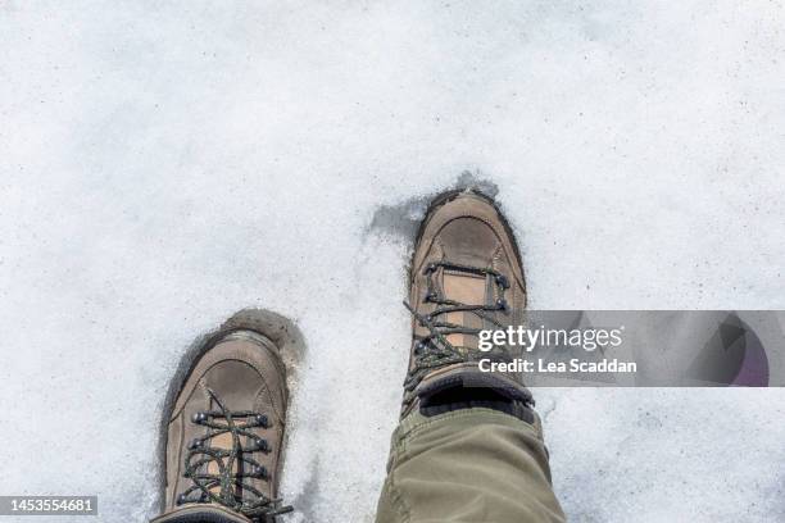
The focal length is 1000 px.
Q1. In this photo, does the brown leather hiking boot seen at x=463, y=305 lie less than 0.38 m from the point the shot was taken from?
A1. nope

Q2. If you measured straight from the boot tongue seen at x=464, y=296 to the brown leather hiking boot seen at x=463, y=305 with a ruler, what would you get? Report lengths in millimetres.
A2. about 10 mm

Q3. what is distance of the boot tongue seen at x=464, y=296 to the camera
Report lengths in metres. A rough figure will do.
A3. about 0.93 m

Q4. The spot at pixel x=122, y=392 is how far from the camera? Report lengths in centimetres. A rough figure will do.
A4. about 94 cm

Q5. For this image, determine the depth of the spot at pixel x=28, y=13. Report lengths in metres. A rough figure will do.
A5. about 0.97 m

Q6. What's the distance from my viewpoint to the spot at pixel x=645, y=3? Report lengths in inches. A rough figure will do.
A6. about 38 in

